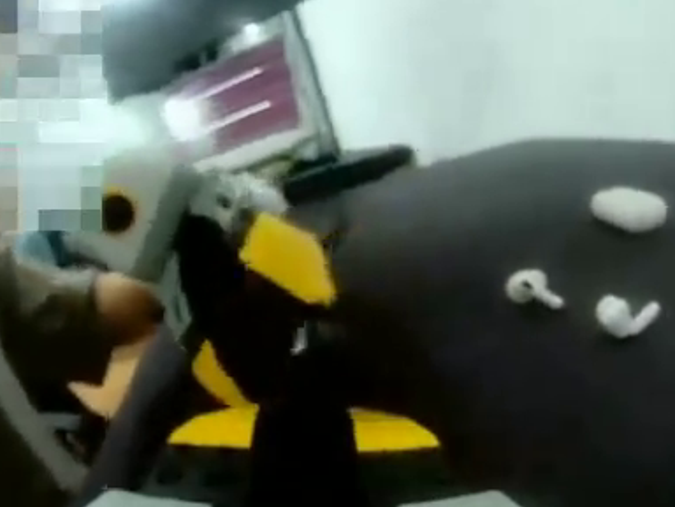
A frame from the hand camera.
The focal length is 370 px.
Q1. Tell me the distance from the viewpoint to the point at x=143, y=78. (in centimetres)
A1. 78.4 centimetres

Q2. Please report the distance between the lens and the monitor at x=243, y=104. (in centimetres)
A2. 74.1 centimetres

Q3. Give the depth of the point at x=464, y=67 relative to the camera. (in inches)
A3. 33.0 inches

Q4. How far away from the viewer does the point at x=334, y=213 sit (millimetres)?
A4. 522 millimetres

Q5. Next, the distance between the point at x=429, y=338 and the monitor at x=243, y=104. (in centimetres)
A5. 71.6 centimetres

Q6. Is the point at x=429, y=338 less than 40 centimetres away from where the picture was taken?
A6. Yes

